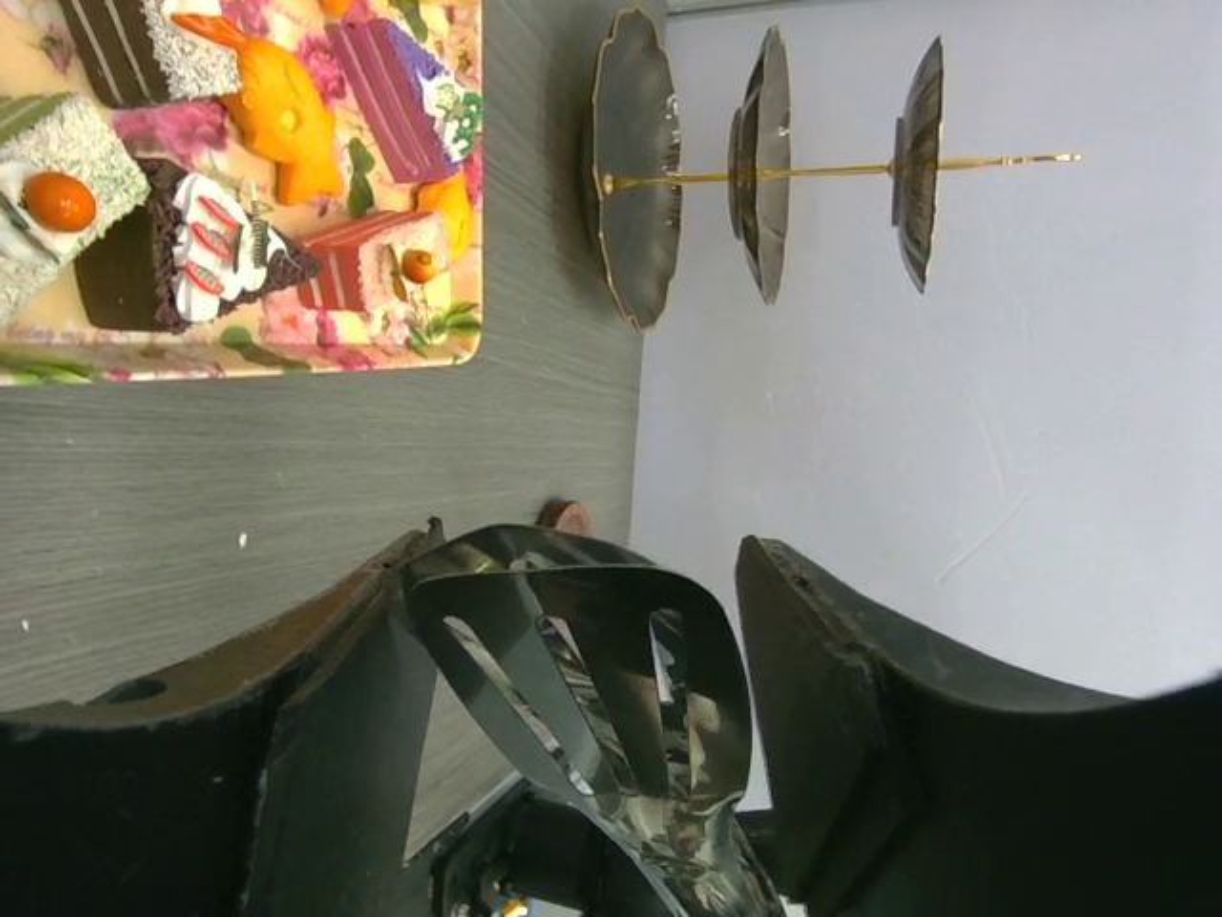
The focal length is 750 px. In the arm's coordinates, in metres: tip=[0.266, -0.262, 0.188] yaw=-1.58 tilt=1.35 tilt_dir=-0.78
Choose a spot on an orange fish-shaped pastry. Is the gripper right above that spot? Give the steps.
Orange fish-shaped pastry: at (281, 115)
Going straight down, the gripper lands: left of the image
Offset right in the image ≈ 0.086 m
Offset up in the image ≈ 0.127 m
Image right, in the arm's axes = (cos(yaw), sin(yaw)) = (cos(-1.58), sin(-1.58)) = (-0.009, -1.000)
Image up, in the arm's axes = (-sin(yaw), cos(yaw)) = (1.000, -0.009)
Move = offset right · image right + offset up · image up = 0.086 · (-0.009, -1.000) + 0.127 · (1.000, -0.009) = (0.126, -0.087) m
Goal = tip + move = (0.266, -0.262) + (0.126, -0.087) = (0.392, -0.349) m
Distance to move = √(0.126² + (-0.087)²) = 0.153 m
Lined up (within 0.02 m)? 0.153 ≥ 0.02, so no
